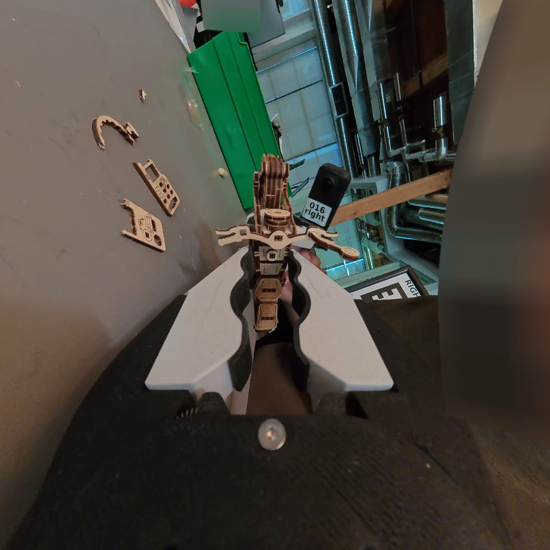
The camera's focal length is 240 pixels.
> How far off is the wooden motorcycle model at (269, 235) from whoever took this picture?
around 12.7 cm
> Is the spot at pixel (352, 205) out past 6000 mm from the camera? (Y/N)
N
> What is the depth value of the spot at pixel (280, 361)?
around 29.0 cm
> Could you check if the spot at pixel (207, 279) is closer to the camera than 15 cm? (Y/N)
Y
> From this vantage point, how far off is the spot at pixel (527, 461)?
around 18.4 cm
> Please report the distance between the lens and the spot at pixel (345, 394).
around 6.3 cm
